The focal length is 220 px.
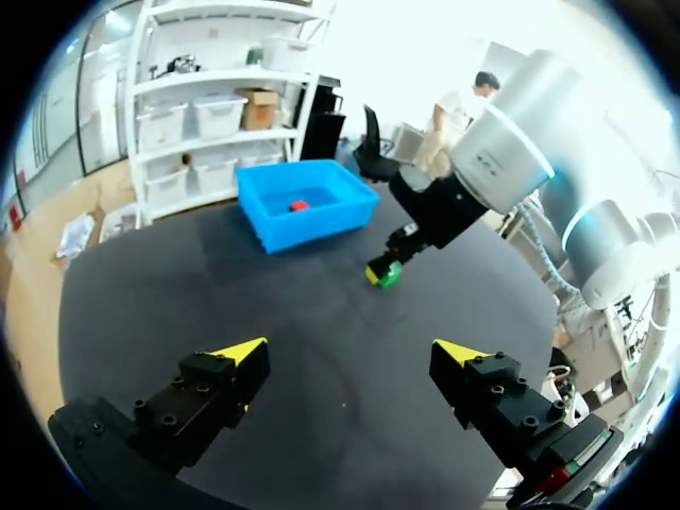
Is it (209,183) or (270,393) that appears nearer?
(270,393)

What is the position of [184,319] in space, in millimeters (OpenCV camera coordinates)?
(-205, 74, 216)

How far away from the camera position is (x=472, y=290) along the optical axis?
427mm

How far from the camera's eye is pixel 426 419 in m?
0.222

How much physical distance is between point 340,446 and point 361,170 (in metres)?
1.573

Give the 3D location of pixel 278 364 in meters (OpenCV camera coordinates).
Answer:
(-0.081, 0.120, 0.228)

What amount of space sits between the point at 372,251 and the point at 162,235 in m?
0.388

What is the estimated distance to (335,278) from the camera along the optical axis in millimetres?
342

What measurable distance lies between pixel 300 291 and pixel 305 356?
95 mm

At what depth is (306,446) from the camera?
0.562 feet

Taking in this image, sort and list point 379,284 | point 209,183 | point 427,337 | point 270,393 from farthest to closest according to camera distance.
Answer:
point 209,183, point 379,284, point 427,337, point 270,393

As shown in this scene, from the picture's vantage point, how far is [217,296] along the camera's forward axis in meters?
0.257

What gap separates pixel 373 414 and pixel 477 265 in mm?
446

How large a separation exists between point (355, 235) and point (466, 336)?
28.1 centimetres

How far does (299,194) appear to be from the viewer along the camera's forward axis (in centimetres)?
46.7

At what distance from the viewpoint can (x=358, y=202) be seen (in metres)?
0.386

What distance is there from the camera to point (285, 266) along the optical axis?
32.9 cm

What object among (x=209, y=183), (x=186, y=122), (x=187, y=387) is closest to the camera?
(x=187, y=387)

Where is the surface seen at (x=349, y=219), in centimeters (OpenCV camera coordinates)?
(-0.1, -7.5, 40.8)

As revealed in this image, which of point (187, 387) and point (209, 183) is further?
point (209, 183)

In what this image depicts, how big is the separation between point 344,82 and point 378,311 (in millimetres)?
2144

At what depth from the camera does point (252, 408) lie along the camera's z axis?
0.604ft

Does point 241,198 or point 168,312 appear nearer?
point 168,312
